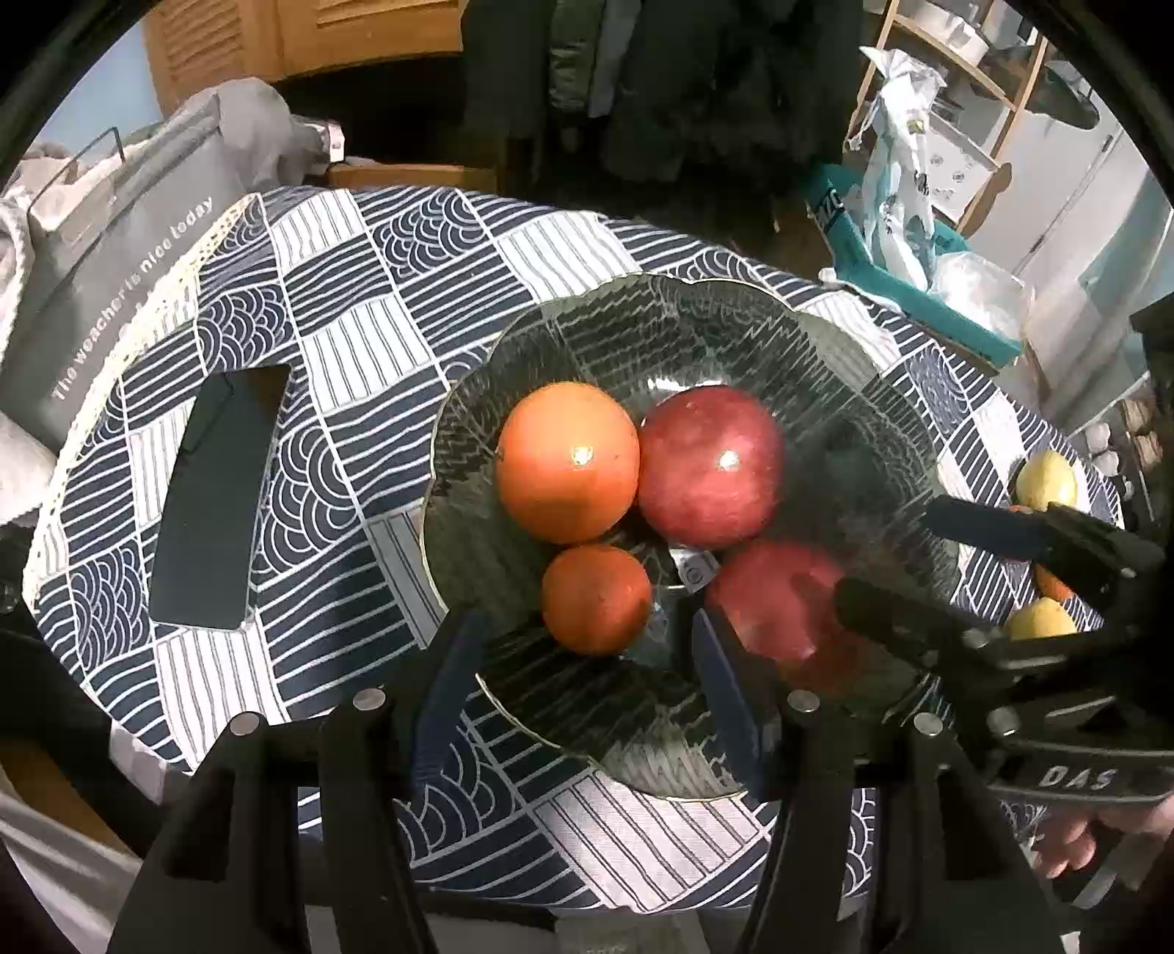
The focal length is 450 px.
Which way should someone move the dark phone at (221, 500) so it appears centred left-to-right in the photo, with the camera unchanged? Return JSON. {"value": "right"}
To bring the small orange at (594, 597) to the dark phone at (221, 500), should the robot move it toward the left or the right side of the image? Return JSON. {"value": "left"}
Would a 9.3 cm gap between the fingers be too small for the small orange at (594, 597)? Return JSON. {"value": false}
